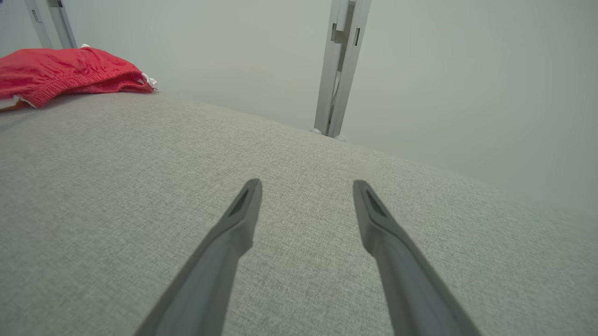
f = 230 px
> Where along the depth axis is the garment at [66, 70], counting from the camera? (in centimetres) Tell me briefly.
In camera coordinates, the garment at [66, 70] has a depth of 34.6 centimetres.
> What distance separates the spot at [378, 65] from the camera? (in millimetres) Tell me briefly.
The spot at [378, 65] appears at a camera distance of 530 millimetres.
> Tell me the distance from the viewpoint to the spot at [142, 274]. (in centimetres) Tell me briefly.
Relative to the camera, the spot at [142, 274] sits at a depth of 13.9 centimetres.
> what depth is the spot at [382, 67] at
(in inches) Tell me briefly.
The depth of the spot at [382, 67] is 20.8 inches.
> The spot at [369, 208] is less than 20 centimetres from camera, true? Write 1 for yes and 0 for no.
1
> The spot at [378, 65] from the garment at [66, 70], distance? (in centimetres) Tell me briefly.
The Euclidean distance from the spot at [378, 65] to the garment at [66, 70] measures 58.7 centimetres.
